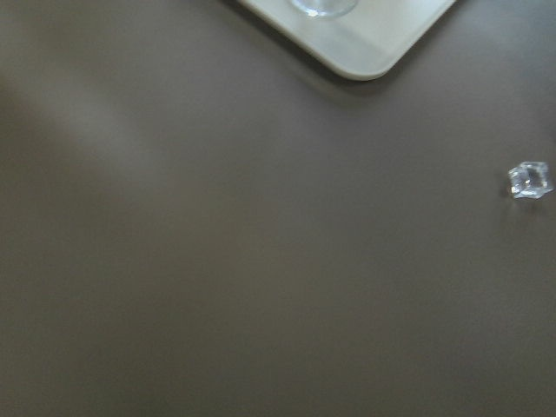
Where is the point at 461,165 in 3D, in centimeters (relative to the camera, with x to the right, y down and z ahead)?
(14.7, -3.7, 32.5)

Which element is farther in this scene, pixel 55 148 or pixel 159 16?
pixel 159 16

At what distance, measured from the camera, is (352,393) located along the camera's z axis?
255 mm

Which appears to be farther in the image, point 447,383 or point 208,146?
point 208,146

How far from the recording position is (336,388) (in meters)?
0.255

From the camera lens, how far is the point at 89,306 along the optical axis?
258mm

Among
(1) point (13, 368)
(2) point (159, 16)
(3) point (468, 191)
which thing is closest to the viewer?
(1) point (13, 368)

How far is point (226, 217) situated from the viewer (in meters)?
0.286

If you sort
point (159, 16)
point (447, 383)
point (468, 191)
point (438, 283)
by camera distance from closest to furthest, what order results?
point (447, 383), point (438, 283), point (468, 191), point (159, 16)

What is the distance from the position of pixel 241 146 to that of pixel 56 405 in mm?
206

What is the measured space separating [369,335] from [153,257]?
0.154 m

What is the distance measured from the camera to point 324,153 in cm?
31.4

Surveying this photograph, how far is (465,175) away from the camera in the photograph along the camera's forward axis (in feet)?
1.054

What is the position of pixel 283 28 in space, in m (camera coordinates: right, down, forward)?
(0.004, -0.153, 0.339)

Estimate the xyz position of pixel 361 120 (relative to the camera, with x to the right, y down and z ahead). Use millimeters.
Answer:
(68, -74, 331)

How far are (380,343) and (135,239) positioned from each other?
0.179 m

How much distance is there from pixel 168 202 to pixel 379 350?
175mm

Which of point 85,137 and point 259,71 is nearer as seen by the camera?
point 85,137

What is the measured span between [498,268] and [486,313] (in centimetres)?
3.5

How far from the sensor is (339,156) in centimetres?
31.5

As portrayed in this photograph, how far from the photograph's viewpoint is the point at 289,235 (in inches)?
11.26

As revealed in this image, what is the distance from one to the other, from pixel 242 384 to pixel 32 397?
0.124m

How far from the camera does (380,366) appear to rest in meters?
0.263
